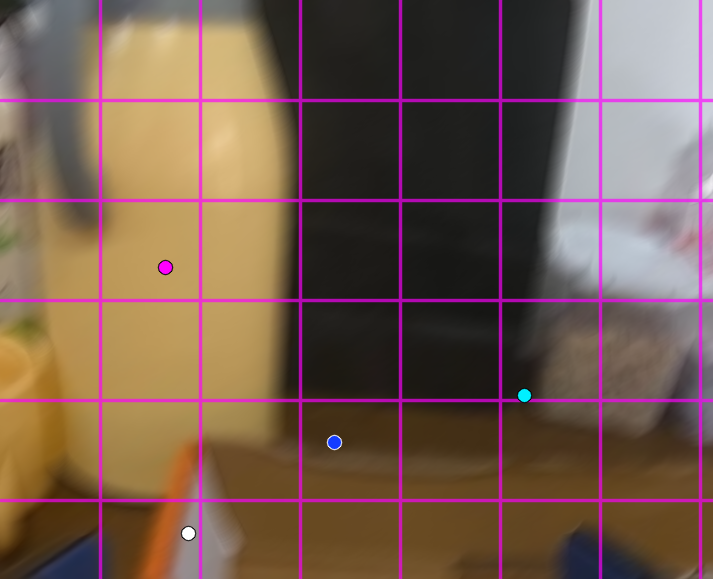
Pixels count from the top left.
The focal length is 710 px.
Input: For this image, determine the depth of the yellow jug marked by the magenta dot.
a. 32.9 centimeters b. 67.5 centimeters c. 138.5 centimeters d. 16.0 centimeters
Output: a
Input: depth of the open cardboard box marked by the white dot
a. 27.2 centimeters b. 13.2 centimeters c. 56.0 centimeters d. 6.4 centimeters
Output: a
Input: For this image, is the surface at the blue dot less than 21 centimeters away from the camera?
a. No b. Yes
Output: a
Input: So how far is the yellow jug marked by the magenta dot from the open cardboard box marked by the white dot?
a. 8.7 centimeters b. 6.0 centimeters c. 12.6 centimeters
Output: c
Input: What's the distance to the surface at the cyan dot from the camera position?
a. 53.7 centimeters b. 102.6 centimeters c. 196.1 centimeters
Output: a
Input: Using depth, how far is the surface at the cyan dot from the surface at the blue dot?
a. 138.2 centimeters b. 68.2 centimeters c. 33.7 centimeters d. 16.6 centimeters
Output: d
